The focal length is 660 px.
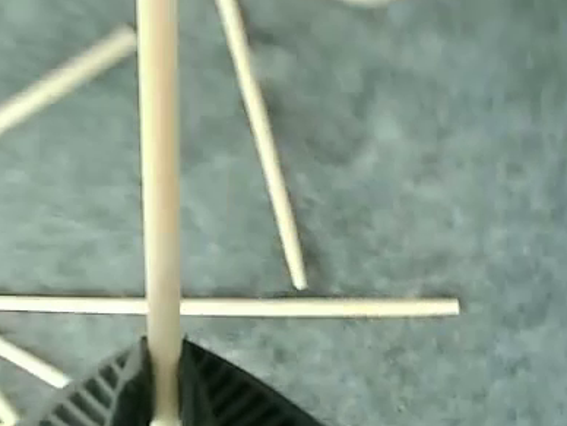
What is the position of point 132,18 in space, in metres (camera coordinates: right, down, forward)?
(-0.056, -0.071, 0.245)

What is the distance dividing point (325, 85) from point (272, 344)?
0.096m

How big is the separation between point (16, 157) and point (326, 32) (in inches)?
5.13

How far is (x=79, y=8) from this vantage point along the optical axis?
24.7 centimetres

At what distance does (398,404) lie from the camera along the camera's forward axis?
0.786ft

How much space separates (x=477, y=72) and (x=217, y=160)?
92 mm

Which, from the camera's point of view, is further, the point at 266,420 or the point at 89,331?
the point at 89,331

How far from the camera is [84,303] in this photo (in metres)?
0.260

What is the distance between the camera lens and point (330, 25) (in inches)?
9.05

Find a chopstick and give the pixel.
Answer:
[154, 126]

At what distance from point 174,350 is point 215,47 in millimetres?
140

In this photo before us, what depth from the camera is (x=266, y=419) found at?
106mm

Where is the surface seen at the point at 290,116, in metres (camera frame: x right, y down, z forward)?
(0.002, -0.034, 0.236)

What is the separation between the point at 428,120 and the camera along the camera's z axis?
0.745ft

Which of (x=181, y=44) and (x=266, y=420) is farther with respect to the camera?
(x=181, y=44)

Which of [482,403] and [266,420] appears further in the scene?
[482,403]

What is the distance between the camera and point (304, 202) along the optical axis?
0.783 ft

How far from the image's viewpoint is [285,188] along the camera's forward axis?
0.785 ft
